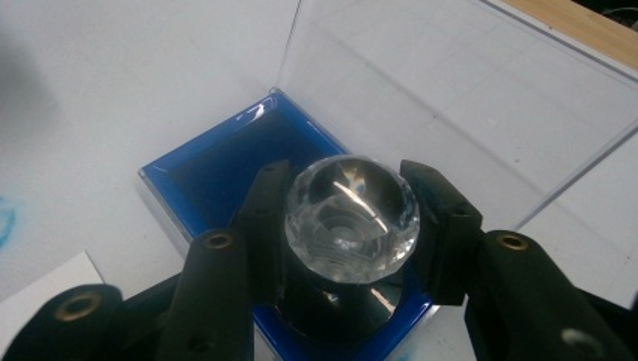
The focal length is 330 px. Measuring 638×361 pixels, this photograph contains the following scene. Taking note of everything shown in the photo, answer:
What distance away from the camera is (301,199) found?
0.087 meters

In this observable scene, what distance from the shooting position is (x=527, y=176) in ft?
0.606

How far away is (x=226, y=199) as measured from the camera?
0.151 m

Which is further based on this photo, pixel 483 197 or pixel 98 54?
pixel 98 54

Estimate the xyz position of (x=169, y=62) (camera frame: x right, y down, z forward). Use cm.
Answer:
(-10.0, -7.9, 21.9)

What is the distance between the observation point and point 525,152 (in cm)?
19.4

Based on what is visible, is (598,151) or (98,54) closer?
(598,151)

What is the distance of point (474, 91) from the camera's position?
0.721ft

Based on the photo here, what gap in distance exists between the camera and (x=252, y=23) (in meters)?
0.245

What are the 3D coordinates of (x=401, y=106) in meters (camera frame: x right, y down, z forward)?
(0.053, -0.047, 0.208)

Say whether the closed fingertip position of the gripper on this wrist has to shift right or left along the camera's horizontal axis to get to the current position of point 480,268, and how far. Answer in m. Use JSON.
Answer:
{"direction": "right", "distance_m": 0.026}

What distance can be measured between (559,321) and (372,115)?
16.6 centimetres

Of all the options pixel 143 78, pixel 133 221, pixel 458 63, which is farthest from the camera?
pixel 458 63

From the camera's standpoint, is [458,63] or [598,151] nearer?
[598,151]

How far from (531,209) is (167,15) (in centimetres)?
27.6

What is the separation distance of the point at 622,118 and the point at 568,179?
0.075 m

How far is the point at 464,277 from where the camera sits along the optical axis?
0.259 feet

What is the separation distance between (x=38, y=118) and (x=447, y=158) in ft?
0.782

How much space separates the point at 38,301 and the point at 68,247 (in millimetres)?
24

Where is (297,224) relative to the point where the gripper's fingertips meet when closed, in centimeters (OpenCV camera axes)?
(-1.4, 0.5, -2.8)

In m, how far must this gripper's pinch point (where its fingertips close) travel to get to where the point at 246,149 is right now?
0.074

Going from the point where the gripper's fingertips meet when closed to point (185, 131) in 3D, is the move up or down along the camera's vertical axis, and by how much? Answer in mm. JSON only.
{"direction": "up", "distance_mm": 35}

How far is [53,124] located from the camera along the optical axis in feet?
0.613

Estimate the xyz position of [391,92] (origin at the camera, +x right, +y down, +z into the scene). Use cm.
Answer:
(4.8, -5.8, 21.4)

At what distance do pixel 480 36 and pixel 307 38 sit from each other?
13.4 cm

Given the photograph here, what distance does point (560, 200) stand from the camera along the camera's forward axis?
0.580ft

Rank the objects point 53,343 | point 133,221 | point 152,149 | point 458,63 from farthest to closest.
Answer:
point 458,63 > point 152,149 > point 133,221 > point 53,343
